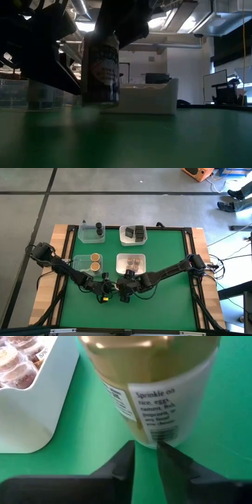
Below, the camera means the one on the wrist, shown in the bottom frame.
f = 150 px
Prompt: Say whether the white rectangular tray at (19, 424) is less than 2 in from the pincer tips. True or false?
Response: False

